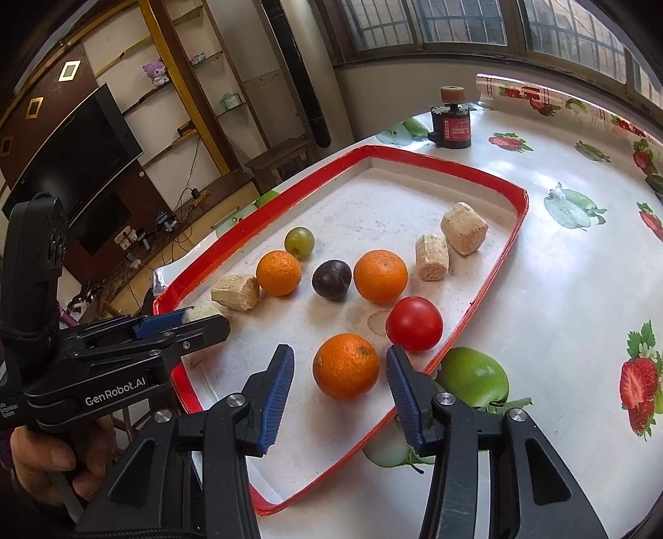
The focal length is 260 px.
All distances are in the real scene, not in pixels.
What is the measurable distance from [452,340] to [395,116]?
1889mm

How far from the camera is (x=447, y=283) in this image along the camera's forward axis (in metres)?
0.168

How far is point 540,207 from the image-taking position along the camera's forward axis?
19.1 cm

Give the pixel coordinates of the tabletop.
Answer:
(560, 290)

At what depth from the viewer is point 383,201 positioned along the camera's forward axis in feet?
0.799

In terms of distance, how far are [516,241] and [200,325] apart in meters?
0.249

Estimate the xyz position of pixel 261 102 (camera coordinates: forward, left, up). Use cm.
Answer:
(158.6, 61.1, 146.0)

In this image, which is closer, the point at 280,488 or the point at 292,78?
the point at 280,488

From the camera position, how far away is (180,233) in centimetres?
140.7

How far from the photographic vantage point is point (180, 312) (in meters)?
0.165

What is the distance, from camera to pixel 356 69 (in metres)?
1.377

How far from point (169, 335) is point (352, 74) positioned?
209.8 centimetres

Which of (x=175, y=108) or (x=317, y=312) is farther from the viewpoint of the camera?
(x=175, y=108)

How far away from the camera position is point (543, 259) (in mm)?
158

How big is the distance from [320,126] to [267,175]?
68.1cm

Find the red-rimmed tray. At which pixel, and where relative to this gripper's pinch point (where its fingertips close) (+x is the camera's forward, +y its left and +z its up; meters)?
[489, 176], offset (0.062, -0.139, 0.137)

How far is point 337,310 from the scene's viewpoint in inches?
6.98

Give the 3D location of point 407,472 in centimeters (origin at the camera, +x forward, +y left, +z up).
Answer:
(10.6, -3.7, -9.9)

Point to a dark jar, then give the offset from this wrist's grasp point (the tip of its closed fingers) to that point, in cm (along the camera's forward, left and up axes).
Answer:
[452, 125], offset (14.3, -15.4, 25.5)

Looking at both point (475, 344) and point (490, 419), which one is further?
point (475, 344)
